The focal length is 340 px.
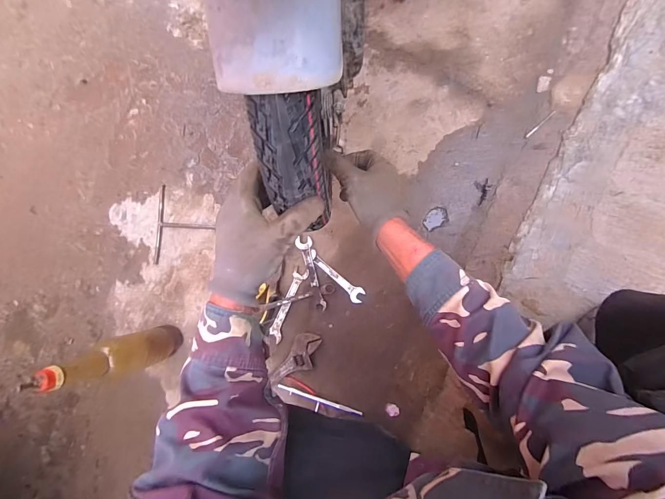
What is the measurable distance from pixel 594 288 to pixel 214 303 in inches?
23.68

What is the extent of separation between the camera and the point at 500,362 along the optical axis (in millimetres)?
337

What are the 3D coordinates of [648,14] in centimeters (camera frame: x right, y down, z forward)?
(54.4, -40.4, 58.2)

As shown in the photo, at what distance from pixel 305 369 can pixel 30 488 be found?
0.748m

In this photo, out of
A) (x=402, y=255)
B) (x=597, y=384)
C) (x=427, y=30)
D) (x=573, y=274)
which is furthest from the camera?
(x=427, y=30)

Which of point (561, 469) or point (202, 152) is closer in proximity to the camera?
point (561, 469)

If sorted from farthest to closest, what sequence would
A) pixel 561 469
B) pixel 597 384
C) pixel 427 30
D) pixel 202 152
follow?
pixel 202 152 > pixel 427 30 > pixel 597 384 > pixel 561 469

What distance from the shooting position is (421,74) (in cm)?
66.8

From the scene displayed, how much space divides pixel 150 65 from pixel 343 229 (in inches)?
22.51

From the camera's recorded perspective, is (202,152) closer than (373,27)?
No

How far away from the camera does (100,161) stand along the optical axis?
77.5 centimetres

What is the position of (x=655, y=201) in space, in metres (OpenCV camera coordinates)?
(0.523, -0.079, 0.548)

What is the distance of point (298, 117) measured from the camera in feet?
0.939

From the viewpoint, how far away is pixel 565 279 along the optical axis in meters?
0.593

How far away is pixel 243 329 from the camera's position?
35.0cm

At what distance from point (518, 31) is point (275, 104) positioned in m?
0.607

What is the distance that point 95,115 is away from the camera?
2.552 feet

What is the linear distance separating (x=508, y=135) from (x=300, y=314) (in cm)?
54.5

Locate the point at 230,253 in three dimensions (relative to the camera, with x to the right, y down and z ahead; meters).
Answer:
(-0.104, 0.004, 0.346)

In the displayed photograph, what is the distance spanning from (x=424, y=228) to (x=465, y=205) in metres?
0.089

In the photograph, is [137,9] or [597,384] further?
[137,9]

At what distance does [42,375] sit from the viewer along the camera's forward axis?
484mm

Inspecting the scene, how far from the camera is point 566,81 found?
621mm
